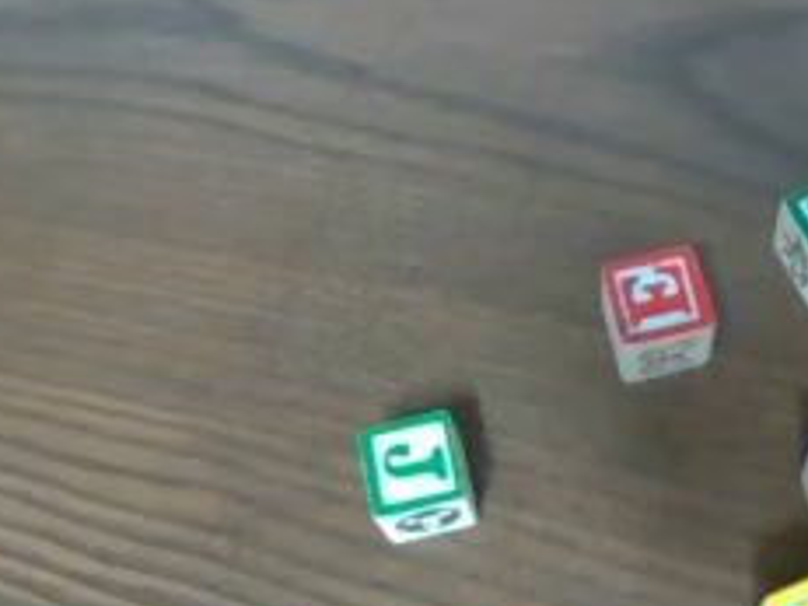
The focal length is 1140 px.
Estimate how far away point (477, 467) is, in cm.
38.3
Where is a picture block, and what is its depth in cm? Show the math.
Location: (659, 313)
Endpoints: (644, 253), (674, 372)
Span in the image = sqrt((674 - 644)**2 + (372 - 253)**2) = 123 px
Real span ~ 4.0 cm
Distance = focal length * real span / span in the image = 1140 * 4.0 / 123 = 37.1 cm
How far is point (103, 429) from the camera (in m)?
0.411
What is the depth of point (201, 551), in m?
0.389
